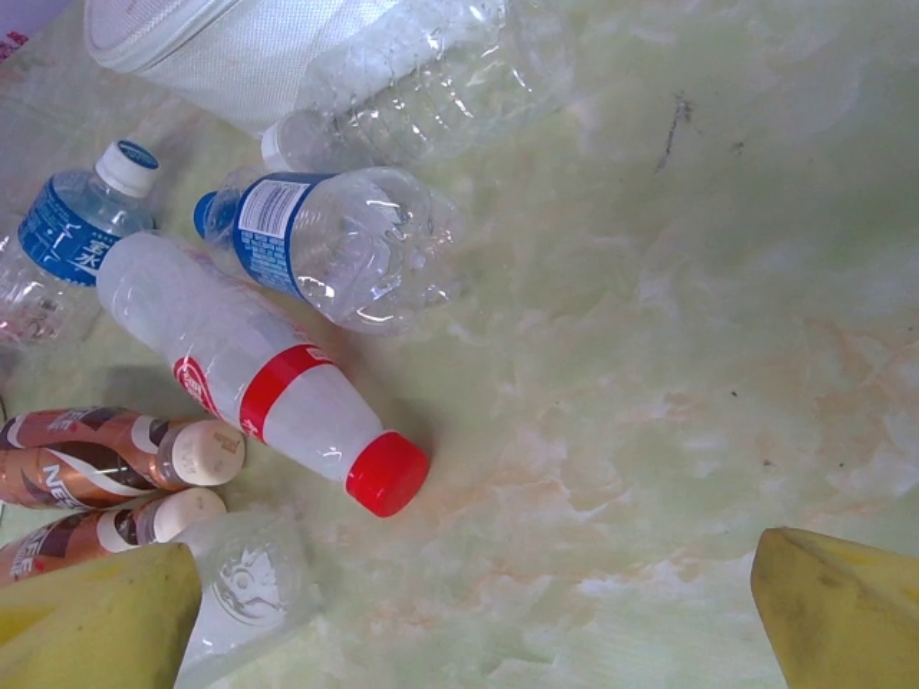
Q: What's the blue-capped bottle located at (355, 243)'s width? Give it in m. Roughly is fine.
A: 0.05
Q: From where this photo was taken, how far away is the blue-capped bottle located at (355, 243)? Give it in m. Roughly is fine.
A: 0.20
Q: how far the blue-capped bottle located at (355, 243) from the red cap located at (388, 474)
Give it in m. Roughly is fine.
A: 0.09
